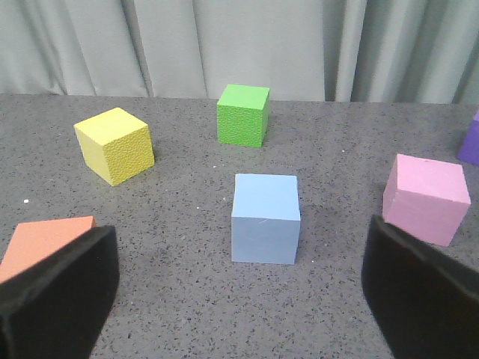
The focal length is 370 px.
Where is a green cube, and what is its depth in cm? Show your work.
Location: (243, 114)
Endpoints: (239, 145), (245, 85)
Apparent size = √((245 - 239)² + (145 - 85)²) = 60 px
Physical size ≈ 8.3 cm
Depth = focal length × physical size / apparent size = 370 × 8.3 / 60 = 51.2 cm
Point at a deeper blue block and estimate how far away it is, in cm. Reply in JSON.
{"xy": [266, 218], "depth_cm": 31.2}
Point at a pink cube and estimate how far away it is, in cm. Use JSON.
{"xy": [426, 198], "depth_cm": 33.9}
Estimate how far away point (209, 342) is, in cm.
28.9
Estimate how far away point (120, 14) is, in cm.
53.6
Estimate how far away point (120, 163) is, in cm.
42.6
